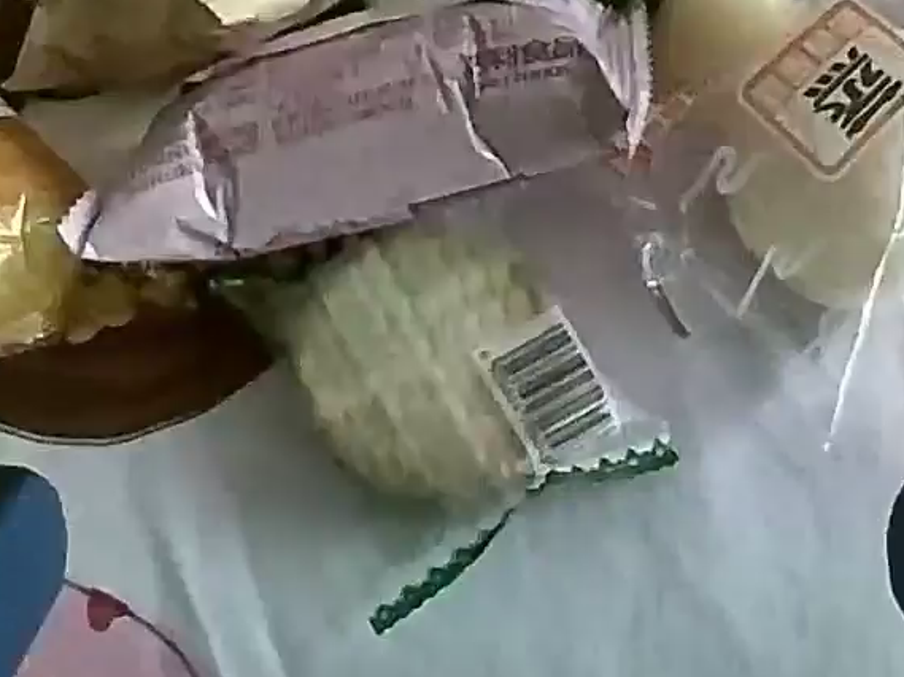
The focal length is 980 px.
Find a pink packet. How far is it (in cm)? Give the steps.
Location: (364, 118)
Endpoints: (325, 24), (381, 226)
Size in pixels = √((381 − 325)² + (226 − 24)²) = 210 px
Real size ≈ 3.8 cm
Depth = focal length × real size / size in pixels = 980 × 3.8 / 210 = 17.7 cm
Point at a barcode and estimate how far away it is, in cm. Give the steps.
Location: (550, 383)
Endpoints: (519, 338), (582, 443)
Size in pixels = √((582 − 519)² + (443 − 338)²) = 122 px
Real size ≈ 2.2 cm
Depth = focal length × real size / size in pixels = 980 × 2.2 / 122 = 17.7 cm
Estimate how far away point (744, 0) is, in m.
0.200
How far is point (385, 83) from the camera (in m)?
0.164
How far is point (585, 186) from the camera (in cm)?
21.2
